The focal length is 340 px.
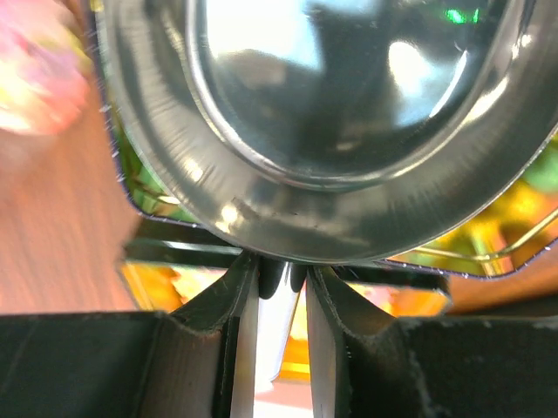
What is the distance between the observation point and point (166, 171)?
117 millimetres

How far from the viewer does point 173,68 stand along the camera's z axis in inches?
4.77

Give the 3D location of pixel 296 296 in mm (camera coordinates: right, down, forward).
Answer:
(4, 31, 129)

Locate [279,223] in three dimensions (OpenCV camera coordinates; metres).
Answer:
(-0.002, 0.003, 0.123)

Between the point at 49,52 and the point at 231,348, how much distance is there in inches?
5.44

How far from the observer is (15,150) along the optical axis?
19.0 centimetres

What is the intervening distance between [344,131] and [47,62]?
12.3 centimetres

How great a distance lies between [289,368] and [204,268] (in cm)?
18.4

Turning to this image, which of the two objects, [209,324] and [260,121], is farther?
[260,121]

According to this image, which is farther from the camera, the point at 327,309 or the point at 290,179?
the point at 290,179

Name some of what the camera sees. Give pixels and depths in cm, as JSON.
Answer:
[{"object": "steel scoop", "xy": [349, 131], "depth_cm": 13.0}]

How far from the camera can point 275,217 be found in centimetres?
12.4

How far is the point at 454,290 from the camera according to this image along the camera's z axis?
0.26 metres

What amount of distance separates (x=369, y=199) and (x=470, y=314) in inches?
8.83

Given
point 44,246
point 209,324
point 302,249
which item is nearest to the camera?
point 209,324

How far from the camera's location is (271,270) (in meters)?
0.13

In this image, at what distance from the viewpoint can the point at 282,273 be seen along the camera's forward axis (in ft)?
0.41

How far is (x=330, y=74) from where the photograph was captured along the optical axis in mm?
127
